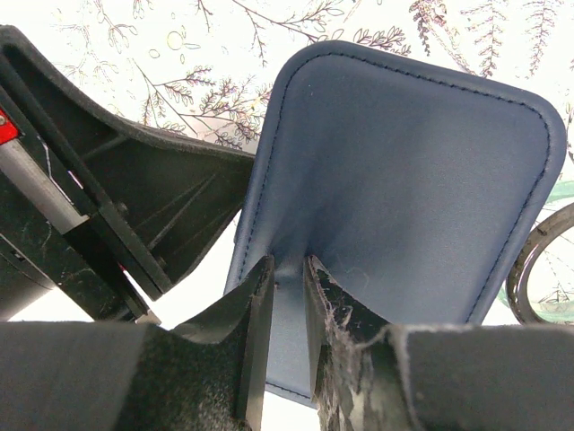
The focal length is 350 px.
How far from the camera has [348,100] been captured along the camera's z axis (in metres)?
0.13

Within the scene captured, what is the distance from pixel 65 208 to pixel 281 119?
0.252 ft

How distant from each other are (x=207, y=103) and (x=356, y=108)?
0.10 metres

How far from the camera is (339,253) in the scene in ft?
0.47

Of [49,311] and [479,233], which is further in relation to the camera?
[49,311]

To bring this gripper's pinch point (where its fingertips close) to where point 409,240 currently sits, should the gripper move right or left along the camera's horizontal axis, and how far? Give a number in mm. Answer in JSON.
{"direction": "right", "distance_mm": 47}

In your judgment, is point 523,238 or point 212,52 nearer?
point 523,238

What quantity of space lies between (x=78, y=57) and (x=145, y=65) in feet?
0.13

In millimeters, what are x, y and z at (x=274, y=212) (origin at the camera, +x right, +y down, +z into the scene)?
(-6, -3, 143)

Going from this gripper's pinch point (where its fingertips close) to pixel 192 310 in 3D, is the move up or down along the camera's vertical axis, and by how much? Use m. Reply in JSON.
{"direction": "down", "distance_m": 0.040}

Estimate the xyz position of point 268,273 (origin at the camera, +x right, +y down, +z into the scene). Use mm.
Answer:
(-7, 19, 122)

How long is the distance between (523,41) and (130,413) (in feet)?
0.65

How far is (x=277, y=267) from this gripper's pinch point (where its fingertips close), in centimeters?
0.5

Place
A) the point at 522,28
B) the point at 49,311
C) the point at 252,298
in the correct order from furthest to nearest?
the point at 49,311 > the point at 522,28 > the point at 252,298

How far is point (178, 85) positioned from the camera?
0.617ft

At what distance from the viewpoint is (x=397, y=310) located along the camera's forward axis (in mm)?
145

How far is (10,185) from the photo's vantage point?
0.09 metres

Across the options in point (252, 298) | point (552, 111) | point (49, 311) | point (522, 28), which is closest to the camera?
point (252, 298)

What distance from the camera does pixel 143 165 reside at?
0.421 feet

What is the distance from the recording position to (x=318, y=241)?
0.469 ft

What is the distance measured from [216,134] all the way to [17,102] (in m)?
0.11

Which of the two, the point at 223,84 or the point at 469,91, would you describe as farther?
the point at 223,84

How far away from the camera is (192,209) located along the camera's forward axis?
0.15 metres

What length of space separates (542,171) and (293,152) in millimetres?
88

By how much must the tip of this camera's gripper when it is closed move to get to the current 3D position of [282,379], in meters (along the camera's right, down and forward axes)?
(-0.003, 0.058, 0.017)

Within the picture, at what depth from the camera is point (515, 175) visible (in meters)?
0.12

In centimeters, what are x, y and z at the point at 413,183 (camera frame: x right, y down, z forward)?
(4.6, -1.3, 13.0)
